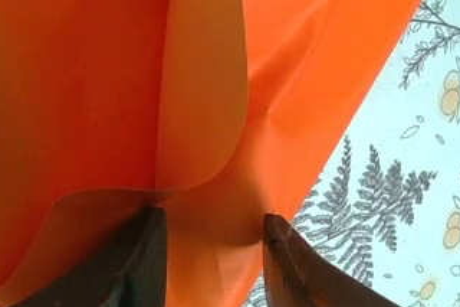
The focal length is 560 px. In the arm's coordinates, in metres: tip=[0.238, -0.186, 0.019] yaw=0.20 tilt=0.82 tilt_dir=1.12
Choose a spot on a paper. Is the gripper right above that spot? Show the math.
Paper: pixel (213, 238)
Where the gripper would land: (211, 221)
Offset right in the image ~ 0.002 m
Offset up in the image ~ -0.005 m
Image right, in the arm's axes = (cos(yaw), sin(yaw)) = (cos(0.20), sin(0.20)) = (0.980, 0.199)
Image up, in the arm's axes = (-sin(yaw), cos(yaw)) = (-0.199, 0.980)
Move = offset right * image right + offset up * image up = 0.002 * (0.980, 0.199) + (-0.005) * (-0.199, 0.980) = (0.003, -0.005) m
Goal = tip + move = (0.238, -0.186) + (0.003, -0.005) = (0.241, -0.191) m
Distance to move = sqrt(0.003**2 + (-0.005)**2) = 0.006 m
Lined up (within 0.02 m)? 0.006 < 0.02, so yes
